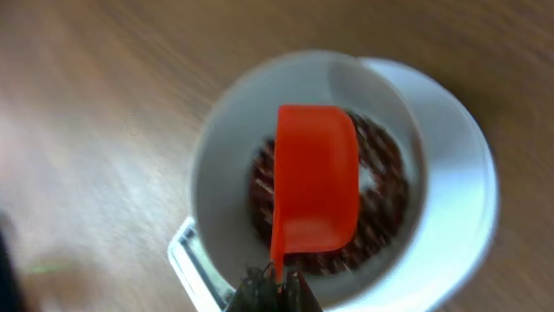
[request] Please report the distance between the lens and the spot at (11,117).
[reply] 50.2cm.
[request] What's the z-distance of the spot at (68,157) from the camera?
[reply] 40.8cm.
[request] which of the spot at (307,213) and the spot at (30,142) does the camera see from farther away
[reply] The spot at (30,142).
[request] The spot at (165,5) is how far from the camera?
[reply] 37.6cm.
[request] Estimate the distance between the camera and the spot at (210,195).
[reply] 19.2cm.
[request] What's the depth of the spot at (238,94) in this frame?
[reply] 18.6cm.
